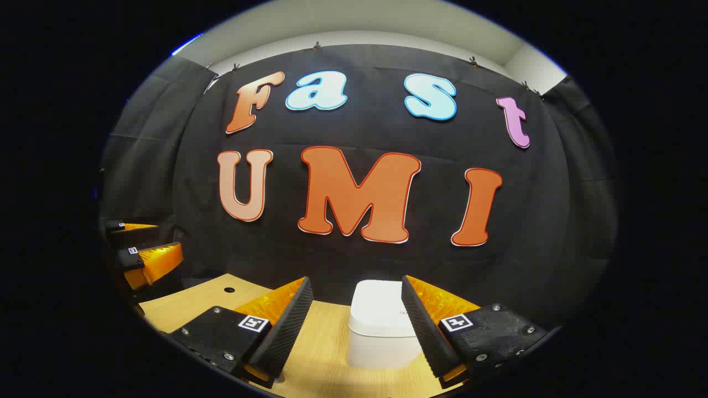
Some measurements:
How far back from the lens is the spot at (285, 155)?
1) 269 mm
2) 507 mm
2
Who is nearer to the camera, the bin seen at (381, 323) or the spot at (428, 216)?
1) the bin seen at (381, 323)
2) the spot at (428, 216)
1
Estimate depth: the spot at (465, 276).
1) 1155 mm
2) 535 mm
2
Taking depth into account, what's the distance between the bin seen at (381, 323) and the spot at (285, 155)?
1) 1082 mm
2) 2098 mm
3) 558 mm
3
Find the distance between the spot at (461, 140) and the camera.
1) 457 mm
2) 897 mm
1
